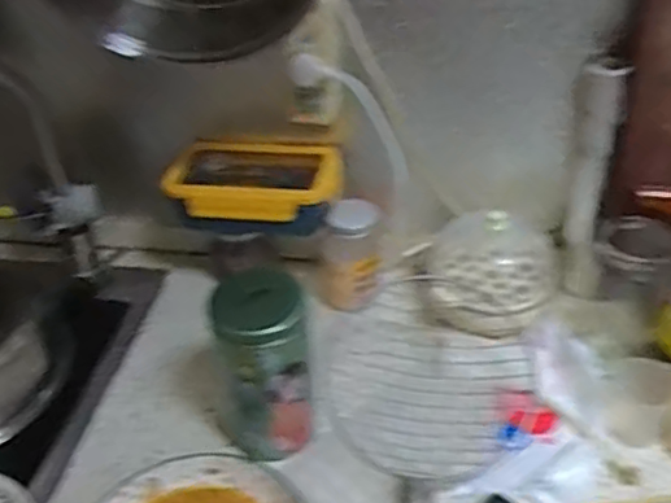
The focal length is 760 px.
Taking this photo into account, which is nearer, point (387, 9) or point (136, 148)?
point (387, 9)

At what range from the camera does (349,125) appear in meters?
0.908

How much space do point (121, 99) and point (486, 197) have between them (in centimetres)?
47.9

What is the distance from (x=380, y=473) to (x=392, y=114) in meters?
0.417

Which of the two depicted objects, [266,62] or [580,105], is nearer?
[580,105]

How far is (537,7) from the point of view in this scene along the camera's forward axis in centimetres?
83.2

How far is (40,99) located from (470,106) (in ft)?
1.676

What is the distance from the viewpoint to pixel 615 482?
736 mm

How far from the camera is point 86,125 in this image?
0.992m

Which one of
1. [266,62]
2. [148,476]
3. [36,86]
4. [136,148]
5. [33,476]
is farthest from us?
[136,148]

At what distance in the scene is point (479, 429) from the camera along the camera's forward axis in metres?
0.776

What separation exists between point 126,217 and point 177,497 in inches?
17.14

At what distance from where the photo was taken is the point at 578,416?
2.609ft

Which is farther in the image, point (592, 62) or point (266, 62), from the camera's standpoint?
point (266, 62)

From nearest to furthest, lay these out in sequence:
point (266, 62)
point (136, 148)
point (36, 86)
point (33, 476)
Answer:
point (33, 476) → point (36, 86) → point (266, 62) → point (136, 148)

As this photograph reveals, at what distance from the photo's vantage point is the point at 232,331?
2.280 ft

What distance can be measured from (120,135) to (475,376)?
582 millimetres

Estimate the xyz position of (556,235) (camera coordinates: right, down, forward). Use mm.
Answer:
(279, -20, 960)

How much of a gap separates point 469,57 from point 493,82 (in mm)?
44

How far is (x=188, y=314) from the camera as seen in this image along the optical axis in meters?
0.963

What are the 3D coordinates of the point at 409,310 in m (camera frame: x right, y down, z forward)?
(0.084, 0.067, 0.858)

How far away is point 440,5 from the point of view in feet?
2.787

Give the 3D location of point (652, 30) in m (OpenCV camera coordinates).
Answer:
(0.324, -0.227, 0.779)
